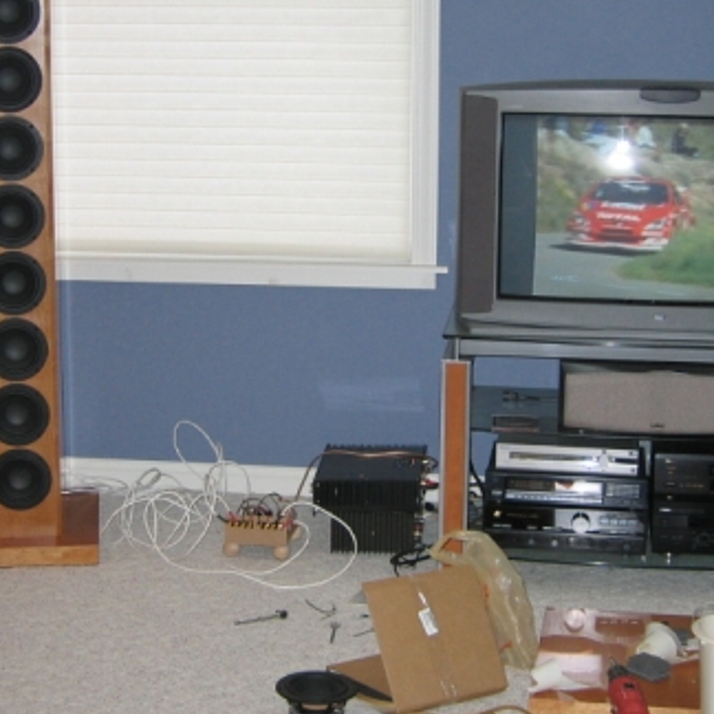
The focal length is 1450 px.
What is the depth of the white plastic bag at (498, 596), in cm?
301.2
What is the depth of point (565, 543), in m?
3.46
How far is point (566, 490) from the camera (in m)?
3.47
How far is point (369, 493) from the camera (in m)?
3.65
